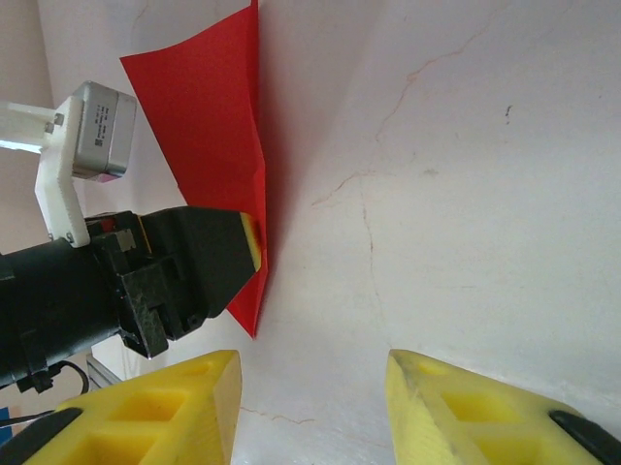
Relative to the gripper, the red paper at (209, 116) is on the left.
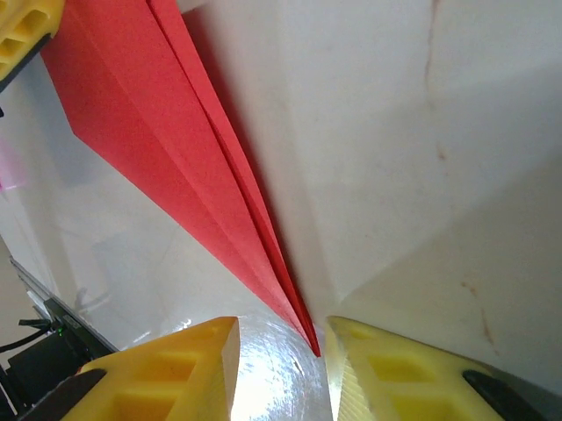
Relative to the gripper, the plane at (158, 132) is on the left.
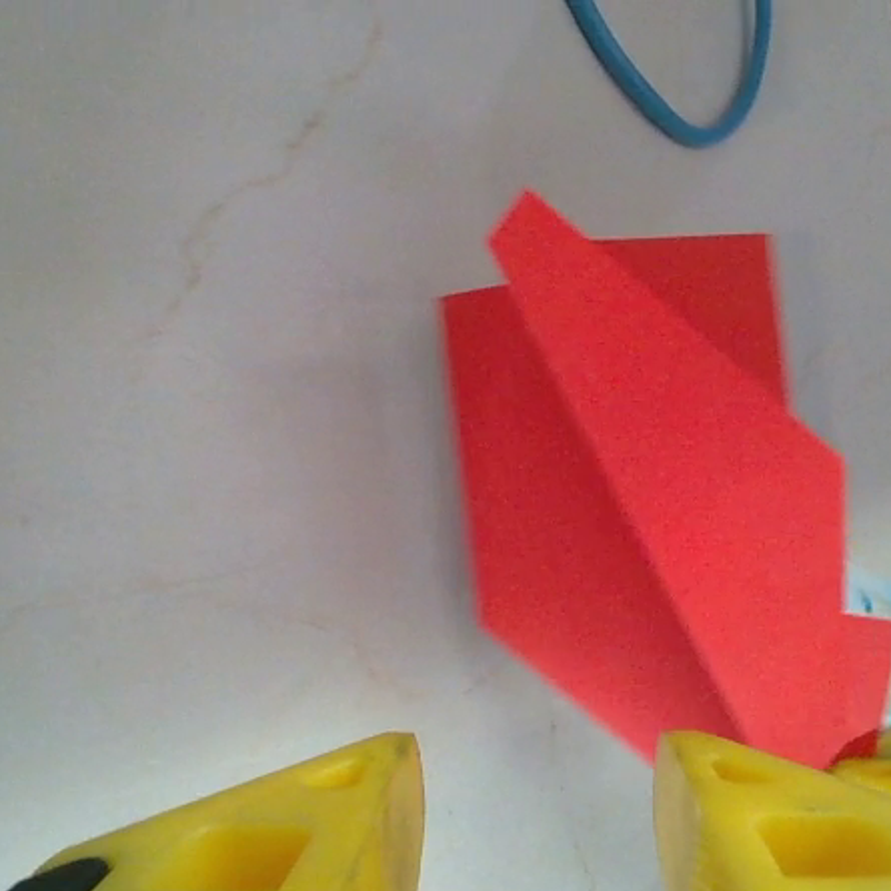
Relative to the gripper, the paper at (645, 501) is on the right.
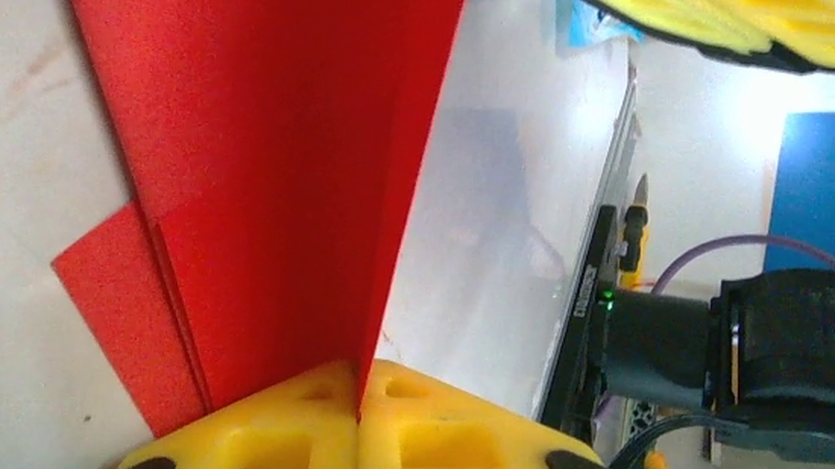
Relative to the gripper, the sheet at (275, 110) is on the left.
